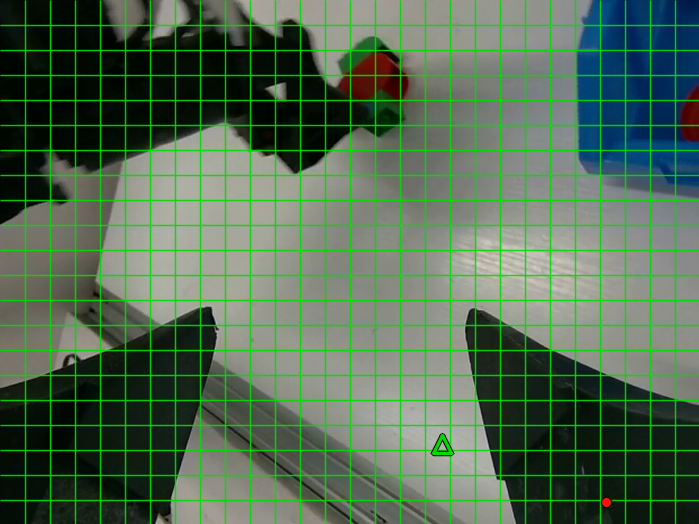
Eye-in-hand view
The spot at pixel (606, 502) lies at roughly 67 millimeters from the camera.
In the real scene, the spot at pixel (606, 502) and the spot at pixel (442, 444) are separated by 295 millimeters, point to point.
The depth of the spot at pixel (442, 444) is 340 millimeters.
